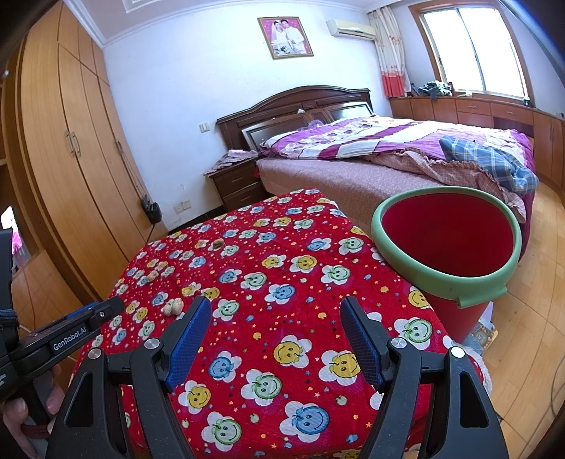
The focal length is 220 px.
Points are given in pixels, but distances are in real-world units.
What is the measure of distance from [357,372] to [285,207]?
1.313 ft

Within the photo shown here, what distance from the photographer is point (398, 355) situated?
2.52 inches

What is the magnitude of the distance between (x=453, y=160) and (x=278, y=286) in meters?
0.664

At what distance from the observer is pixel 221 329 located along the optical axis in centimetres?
24.2

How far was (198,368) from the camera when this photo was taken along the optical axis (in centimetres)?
19.9

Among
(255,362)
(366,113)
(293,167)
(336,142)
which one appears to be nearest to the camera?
(255,362)

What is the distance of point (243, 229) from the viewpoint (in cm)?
47.1

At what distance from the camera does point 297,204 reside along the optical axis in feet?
1.611

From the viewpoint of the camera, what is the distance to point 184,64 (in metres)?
1.499

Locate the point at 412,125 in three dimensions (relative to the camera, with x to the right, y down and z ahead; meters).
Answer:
(1.217, -1.050, 1.495)

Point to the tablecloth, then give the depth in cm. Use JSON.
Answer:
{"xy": [282, 268], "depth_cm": 30.7}

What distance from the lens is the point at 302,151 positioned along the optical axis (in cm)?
148.5

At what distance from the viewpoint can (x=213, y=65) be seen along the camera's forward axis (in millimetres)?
1618

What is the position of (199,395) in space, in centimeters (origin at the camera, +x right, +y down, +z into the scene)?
(-7.8, 15.5, 16.8)

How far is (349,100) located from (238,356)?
3005 mm

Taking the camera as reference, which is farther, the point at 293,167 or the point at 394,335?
the point at 293,167

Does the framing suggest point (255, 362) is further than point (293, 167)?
No

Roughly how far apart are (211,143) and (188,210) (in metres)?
0.724
